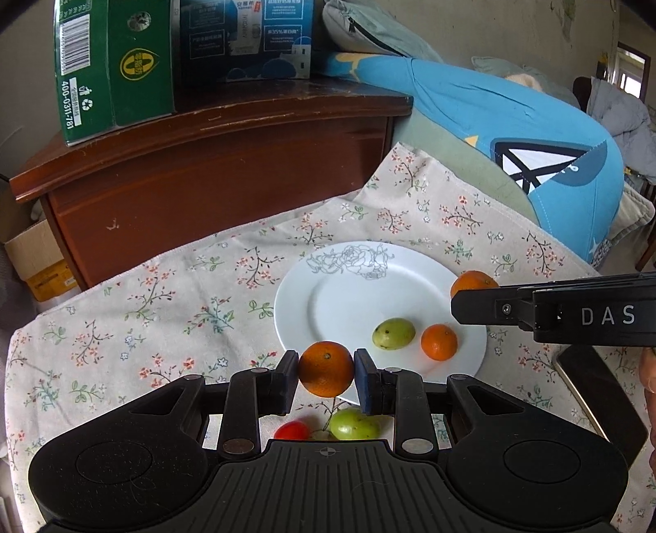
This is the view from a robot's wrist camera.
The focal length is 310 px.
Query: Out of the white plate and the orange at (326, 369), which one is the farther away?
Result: The white plate
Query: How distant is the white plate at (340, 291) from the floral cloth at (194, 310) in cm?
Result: ~14.6 centimetres
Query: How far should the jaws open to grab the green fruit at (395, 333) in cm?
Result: ~2.6 centimetres
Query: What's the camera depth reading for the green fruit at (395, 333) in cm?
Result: ~24.6 centimetres
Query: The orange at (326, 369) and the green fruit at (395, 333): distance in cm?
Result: ~12.4 centimetres
